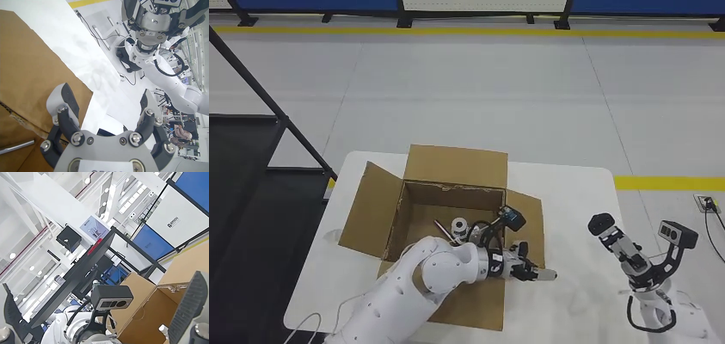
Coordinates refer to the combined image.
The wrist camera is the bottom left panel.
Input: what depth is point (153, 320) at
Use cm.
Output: 59.7 cm.
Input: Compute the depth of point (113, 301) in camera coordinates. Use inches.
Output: 12.0 in.
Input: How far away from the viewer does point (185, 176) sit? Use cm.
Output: 282.3 cm.
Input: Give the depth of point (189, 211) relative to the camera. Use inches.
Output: 124.6 in.
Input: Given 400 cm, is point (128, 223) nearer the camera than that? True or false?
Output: False.
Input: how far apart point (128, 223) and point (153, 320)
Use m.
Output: 5.628 m.
